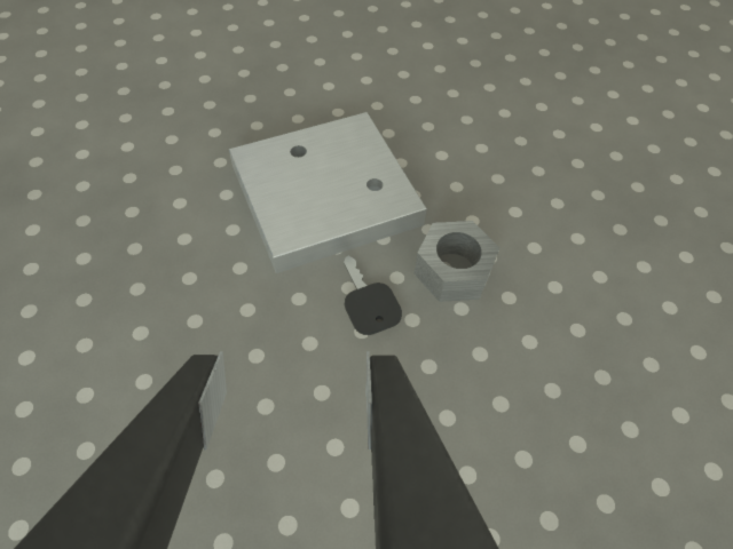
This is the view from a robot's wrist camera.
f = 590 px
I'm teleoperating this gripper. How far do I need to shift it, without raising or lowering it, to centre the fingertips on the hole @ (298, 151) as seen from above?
0.200m
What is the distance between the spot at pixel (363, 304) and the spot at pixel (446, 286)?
0.044m
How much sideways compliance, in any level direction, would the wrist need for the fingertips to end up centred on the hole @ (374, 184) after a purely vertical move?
0.175m
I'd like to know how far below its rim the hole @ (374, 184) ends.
0.006m
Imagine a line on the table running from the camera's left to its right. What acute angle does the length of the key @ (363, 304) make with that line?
66 deg
